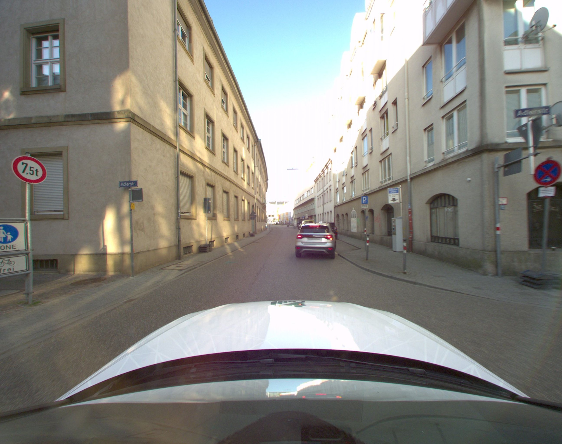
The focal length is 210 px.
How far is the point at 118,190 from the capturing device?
684cm

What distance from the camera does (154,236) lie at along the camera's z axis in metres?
7.87

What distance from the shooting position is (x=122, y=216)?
681 centimetres

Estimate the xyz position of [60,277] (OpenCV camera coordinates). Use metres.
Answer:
(-6.92, 1.72, 6.49)

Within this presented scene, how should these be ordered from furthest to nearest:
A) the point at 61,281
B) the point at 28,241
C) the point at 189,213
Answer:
1. the point at 189,213
2. the point at 61,281
3. the point at 28,241

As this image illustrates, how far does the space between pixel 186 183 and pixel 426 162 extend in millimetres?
11023

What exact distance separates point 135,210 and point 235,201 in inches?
492

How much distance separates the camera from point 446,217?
7838 mm

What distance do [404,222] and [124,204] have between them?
11.7 m

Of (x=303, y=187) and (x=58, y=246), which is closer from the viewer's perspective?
(x=58, y=246)

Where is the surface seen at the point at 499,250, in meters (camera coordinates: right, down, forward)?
(6.10, 0.83, 5.98)

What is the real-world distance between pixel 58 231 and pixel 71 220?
59cm

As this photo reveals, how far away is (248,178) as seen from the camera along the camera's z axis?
25479 mm

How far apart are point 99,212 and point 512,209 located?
41.1ft

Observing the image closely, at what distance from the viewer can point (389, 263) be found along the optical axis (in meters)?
7.38

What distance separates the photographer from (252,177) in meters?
27.2

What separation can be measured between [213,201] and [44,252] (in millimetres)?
7931

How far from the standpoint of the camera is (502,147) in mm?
5890

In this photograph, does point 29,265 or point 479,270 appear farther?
point 479,270

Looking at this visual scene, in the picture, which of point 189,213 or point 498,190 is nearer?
point 498,190

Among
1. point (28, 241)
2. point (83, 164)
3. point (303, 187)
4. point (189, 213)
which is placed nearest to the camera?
point (28, 241)

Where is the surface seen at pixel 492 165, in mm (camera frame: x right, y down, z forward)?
(5887, -1556, 5954)

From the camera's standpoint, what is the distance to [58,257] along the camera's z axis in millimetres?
6957
